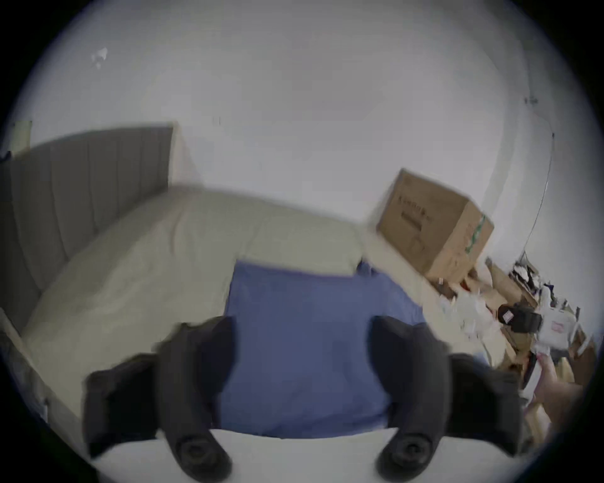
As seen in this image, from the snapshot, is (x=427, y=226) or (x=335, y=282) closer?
(x=335, y=282)

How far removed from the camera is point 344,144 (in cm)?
98.9

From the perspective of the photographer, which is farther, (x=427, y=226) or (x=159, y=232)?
(x=427, y=226)

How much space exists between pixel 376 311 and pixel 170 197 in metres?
1.05

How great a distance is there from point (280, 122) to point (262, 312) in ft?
3.21

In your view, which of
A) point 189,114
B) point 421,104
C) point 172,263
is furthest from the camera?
point 421,104

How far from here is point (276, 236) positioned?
2.421 ft

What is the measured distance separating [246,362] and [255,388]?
0.178 ft

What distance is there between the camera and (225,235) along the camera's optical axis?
62.3 cm

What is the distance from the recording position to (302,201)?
3.779 ft

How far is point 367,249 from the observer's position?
0.92 m

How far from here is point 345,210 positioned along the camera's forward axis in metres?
1.23

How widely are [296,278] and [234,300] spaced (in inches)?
8.05

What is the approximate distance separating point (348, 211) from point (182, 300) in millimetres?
1139

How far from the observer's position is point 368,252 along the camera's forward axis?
34.66 inches

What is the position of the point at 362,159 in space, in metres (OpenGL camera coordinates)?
(0.393, 0.545, -1.052)

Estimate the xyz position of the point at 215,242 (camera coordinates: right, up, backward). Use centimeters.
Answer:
(-30.0, -0.2, -57.1)

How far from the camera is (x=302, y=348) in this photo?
1.122 feet

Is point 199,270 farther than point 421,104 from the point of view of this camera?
No

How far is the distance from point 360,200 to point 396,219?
0.29m

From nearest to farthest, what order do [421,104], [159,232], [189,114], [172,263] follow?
[172,263], [159,232], [189,114], [421,104]

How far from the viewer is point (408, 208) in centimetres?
103.3

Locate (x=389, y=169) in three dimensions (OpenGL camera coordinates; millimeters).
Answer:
(621, 515, -1110)
